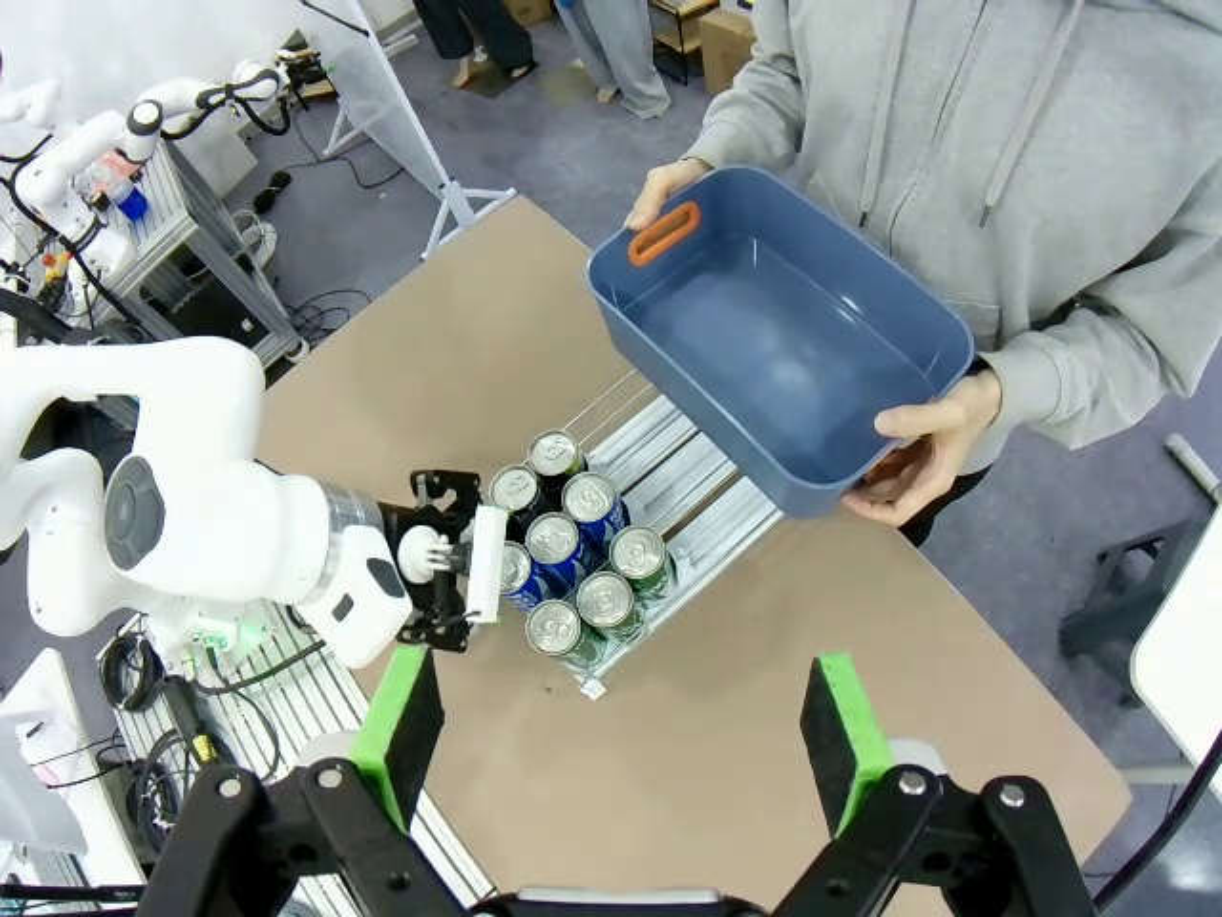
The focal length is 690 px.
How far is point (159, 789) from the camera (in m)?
0.864
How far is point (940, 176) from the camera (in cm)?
47.1
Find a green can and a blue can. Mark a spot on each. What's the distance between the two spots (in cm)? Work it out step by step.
Green can: at (642, 562), depth ≈ 62.3 cm
Blue can: at (566, 558), depth ≈ 64.0 cm
Gap in the image plane ≈ 7.1 cm
Depth gap = 64.0 − 62.3 = 1.7 cm
Distance = √(gap in the image plane² + depth gap²) = √(7.1² + 1.7²) = 7.3 cm
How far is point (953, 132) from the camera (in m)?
0.431
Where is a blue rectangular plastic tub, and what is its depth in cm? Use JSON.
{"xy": [749, 304], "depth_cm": 61.5}
